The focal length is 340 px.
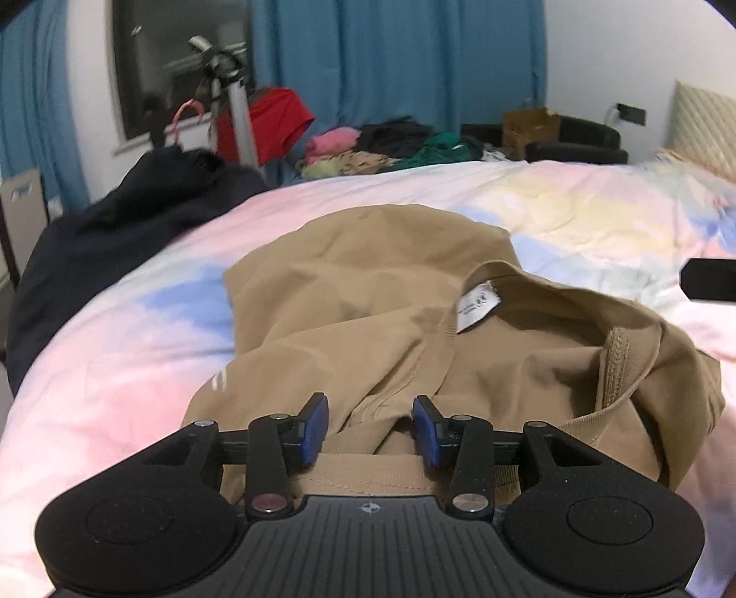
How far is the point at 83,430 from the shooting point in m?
0.218

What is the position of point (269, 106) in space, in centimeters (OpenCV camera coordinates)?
(-33.5, -72.6, 97.6)

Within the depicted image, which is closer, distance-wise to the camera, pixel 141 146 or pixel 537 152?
pixel 537 152

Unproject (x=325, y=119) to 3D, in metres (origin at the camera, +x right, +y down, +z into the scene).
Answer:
(-0.177, -0.838, 1.264)

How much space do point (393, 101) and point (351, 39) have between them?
354 millimetres

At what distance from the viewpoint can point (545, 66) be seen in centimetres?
141.0

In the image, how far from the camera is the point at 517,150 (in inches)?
53.12

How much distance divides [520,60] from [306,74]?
1209 millimetres

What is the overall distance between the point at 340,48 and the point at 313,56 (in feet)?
0.402

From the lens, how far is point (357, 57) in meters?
1.139

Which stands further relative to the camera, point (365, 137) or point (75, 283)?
point (365, 137)

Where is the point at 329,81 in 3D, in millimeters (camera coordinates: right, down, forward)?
(-159, -983, 1171)

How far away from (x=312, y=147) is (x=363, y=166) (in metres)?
0.255

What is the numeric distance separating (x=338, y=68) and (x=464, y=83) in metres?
0.645

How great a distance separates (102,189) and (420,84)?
5.589 ft

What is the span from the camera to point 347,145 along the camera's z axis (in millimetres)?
1229

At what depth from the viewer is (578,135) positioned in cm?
127.2

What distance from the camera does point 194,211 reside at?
0.482m

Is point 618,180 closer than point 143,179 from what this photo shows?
No

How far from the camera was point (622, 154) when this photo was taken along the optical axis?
1.076m

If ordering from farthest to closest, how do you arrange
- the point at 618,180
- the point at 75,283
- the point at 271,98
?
the point at 271,98, the point at 618,180, the point at 75,283

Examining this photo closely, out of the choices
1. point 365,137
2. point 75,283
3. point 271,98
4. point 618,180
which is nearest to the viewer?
point 75,283

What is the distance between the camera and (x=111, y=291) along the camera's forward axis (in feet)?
1.254
